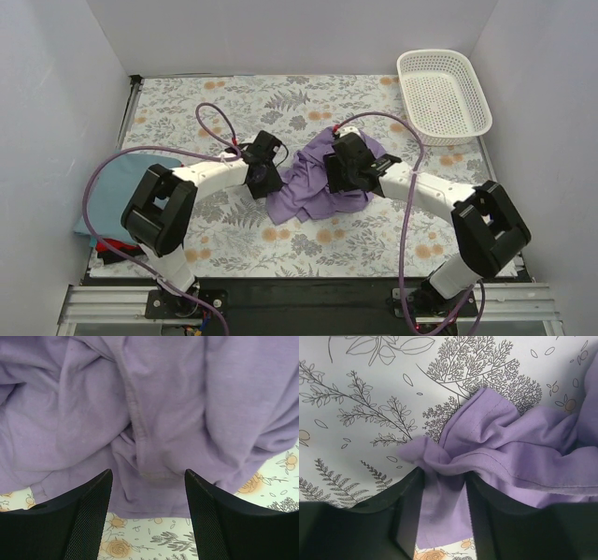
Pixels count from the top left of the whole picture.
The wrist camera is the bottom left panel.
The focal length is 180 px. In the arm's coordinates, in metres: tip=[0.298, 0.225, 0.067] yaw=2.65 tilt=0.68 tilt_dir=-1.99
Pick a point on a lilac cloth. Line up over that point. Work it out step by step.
Lilac cloth: at (154, 406)
Spot straight below the gripper: (149, 467)
Offset right in the picture ≈ 0.005 m
Offset up in the picture ≈ 0.054 m
Picture right, in the arm's axes = (cos(yaw), sin(yaw)) = (cos(2.65), sin(2.65)) = (-0.882, 0.472)
Picture up, in the arm's axes = (-sin(yaw), cos(yaw)) = (-0.472, -0.882)
Move = offset right · picture right + offset up · picture up = 0.005 · (-0.882, 0.472) + 0.054 · (-0.472, -0.882) = (-0.030, -0.045) m
New position = tip + move = (0.298, 0.225) + (-0.030, -0.045) = (0.268, 0.180) m
Length of the move = √((-0.030)² + (-0.045)²) = 0.054 m
Lined up before the move (within 0.02 m)? 0.054 ≥ 0.02, so no
